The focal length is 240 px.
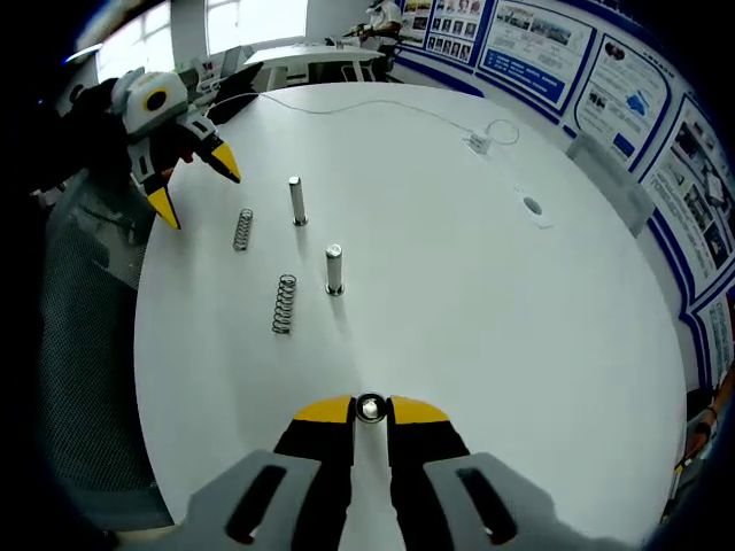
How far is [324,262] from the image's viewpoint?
0.761 feet

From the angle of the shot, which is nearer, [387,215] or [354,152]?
[387,215]

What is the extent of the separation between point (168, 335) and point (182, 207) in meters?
0.194

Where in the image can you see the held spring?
(370,401)

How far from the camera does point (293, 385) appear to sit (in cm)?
17.3

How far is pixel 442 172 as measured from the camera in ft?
1.111

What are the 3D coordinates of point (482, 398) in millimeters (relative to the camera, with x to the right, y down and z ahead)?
(97, 101, 181)

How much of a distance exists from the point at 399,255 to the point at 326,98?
0.535 meters

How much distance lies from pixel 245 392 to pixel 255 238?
0.519ft

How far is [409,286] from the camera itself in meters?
0.230

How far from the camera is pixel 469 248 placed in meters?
0.264

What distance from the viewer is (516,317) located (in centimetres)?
22.6

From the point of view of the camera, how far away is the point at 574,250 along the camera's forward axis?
30.3 centimetres

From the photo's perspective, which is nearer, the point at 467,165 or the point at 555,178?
the point at 467,165

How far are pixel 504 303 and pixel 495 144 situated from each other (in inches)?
17.50

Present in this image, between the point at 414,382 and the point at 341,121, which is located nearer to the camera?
the point at 414,382

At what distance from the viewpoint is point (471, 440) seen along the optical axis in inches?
6.37

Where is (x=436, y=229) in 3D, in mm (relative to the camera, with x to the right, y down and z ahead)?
(76, -65, 273)
